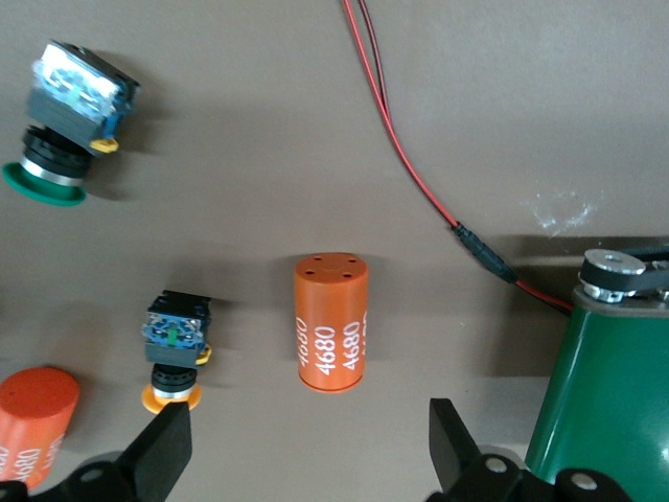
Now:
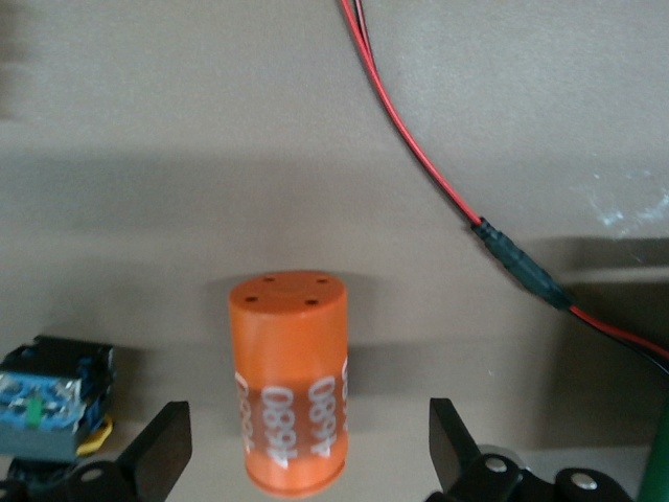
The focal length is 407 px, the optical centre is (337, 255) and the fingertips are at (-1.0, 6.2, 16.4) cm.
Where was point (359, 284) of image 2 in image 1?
[375, 262]
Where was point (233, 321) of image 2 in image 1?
[297, 285]
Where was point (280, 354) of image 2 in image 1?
[327, 307]
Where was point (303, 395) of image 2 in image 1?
[340, 332]
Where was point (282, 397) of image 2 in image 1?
[328, 332]
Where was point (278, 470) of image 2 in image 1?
[322, 376]
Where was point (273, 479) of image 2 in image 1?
[318, 382]
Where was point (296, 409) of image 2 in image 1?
[335, 340]
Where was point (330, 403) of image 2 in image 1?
[356, 337]
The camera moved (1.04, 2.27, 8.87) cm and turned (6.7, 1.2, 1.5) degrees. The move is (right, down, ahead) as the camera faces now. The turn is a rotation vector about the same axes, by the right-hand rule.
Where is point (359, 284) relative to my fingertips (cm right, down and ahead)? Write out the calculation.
In image 1: (375, 262)
Lens distortion: small
With the camera's turn undone = (375, 262) rotated by (-6.7, -1.2, -1.5) degrees = (368, 309)
Disparity in y = 309 − 284 = 25 px
Pixels from centre = 309 − 255 = 54 px
Depth = (focal length × move down − pixels from centre × move ahead) ÷ disparity = (407 × 2.27 − 54 × 8.87) ÷ 25 = (923.89 − 478.98) ÷ 25 = 444.91 ÷ 25 = 17.8 cm
Right of the camera = (x − centre x) × depth ÷ focal length = (359 − 337) × 17.8 ÷ 407 = 1.0 cm
Down from the camera = (y − centre y) × depth ÷ focal length = (284 − 255) × 17.8 ÷ 407 = 1.3 cm
Offset = (right, down, depth) − fingertips = (1.0, 1.3, 17.8) − (-1.0, 6.2, 16.4) = (2.0, -4.9, 1.4) cm
Would closing now pinch that exact spot? no
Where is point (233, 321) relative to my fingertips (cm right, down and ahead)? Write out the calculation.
In image 1: (297, 285)
Lens distortion: small
With the camera's turn undone = (297, 285) rotated by (-6.7, -1.2, -1.5) degrees = (289, 335)
Disparity in x = 289 − 233 = 56 px
Pixels from centre = 289 − 337 = -48 px
Depth = (focal length × move right − pixels from centre × move ahead) ÷ disparity = (407 × 1.04 − (-48) × 8.87) ÷ 56 = (423.28 − (-425.76)) ÷ 56 = 849.04 ÷ 56 = 15.2 cm
Right of the camera = (x − centre x) × depth ÷ focal length = (233 − 337) × 15.2 ÷ 407 = -3.9 cm
Down from the camera = (y − centre y) × depth ÷ focal length = (321 − 255) × 15.2 ÷ 407 = 2.5 cm
Offset = (right, down, depth) − fingertips = (-3.9, 2.5, 15.2) − (-1.0, 6.2, 16.4) = (-2.9, -3.7, -1.2) cm
Would closing now pinch that exact spot? no
